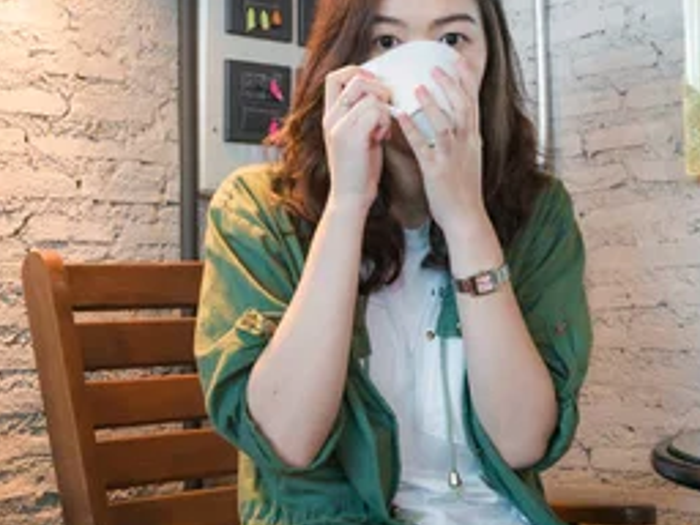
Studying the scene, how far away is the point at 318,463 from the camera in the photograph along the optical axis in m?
1.61

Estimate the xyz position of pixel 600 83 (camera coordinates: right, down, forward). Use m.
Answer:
(0.47, -0.34, 2.68)

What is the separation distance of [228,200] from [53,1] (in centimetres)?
85

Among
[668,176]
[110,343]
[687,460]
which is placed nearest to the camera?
[687,460]

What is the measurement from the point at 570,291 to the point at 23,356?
100 cm

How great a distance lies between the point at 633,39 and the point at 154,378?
1.09 m

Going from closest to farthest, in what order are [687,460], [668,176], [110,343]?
[687,460] → [110,343] → [668,176]

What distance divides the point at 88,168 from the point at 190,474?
59 centimetres

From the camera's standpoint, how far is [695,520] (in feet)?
8.40

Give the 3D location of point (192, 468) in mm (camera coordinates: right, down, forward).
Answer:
(-241, 319, 2244)

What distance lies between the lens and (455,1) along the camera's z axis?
1754 millimetres

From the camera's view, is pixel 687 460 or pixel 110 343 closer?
pixel 687 460

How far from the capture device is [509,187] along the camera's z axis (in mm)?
1851

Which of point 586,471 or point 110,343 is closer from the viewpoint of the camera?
point 110,343

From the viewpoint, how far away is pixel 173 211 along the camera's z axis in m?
2.64

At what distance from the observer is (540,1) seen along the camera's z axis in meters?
2.74

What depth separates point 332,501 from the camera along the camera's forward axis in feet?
5.43

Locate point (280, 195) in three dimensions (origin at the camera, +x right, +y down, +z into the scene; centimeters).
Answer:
(-8, -8, 176)

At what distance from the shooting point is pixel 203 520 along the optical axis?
2.24m

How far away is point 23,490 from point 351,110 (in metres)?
1.07

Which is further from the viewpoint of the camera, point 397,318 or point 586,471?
point 586,471

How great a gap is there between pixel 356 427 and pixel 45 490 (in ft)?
3.08

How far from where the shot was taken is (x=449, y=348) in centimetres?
171
